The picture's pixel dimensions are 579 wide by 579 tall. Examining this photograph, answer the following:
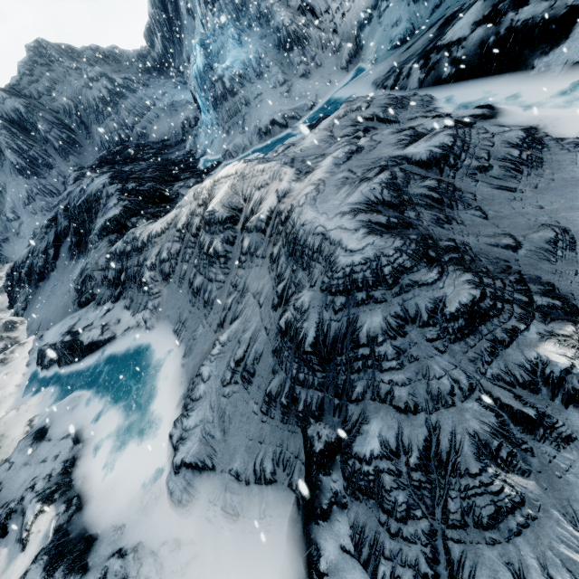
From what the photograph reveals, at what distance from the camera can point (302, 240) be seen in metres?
3.64

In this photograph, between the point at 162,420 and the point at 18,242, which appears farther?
the point at 18,242

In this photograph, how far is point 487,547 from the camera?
6.62 ft

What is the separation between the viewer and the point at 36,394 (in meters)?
8.27

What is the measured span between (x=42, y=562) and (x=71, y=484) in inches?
47.6

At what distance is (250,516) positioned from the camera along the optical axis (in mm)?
3268

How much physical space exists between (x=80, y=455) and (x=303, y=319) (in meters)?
5.39

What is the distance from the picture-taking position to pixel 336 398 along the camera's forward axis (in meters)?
2.92

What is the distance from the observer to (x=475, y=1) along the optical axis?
24.6 feet

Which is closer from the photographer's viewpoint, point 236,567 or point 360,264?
point 360,264

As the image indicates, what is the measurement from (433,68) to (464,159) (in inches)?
222

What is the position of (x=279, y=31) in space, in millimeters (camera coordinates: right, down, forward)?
(-452, -11229, 12586)

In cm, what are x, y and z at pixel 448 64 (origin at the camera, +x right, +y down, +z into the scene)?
(395, -560, 721)

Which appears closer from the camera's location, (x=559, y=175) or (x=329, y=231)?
(x=329, y=231)

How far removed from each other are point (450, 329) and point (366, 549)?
1.96m

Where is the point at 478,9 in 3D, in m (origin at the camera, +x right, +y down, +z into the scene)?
(4.51, -6.69, 6.92)

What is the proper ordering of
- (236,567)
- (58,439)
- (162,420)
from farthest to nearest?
(58,439), (162,420), (236,567)

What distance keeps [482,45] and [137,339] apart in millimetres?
10738

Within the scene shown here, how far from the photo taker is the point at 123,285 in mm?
8961

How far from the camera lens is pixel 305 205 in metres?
3.91

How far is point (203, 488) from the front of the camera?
3736 mm

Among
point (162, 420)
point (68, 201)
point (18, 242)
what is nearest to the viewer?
point (162, 420)

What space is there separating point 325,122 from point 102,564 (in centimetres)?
944
